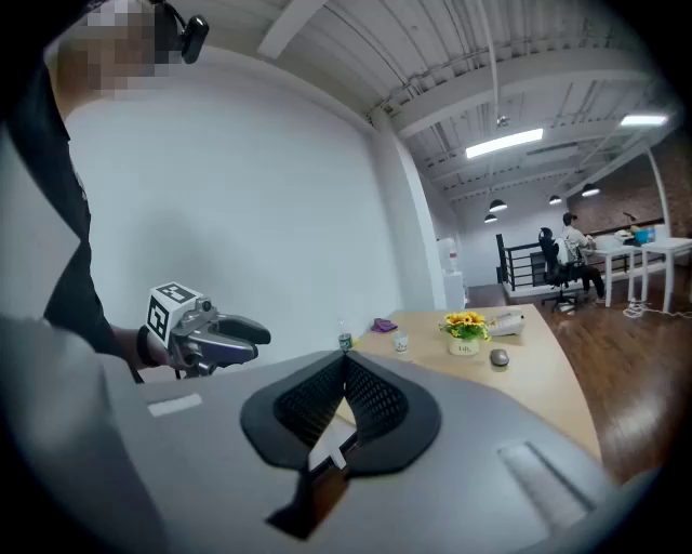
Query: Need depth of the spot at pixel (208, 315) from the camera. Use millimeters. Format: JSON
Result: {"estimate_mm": 216}
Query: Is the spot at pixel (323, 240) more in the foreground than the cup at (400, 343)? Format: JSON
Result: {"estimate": false}
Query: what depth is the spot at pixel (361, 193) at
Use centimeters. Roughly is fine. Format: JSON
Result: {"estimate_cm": 123}
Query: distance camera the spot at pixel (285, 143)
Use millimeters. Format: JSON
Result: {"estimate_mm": 761}
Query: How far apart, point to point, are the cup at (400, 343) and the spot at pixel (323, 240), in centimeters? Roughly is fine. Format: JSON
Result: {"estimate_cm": 65}
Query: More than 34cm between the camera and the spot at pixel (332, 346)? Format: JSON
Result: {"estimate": true}
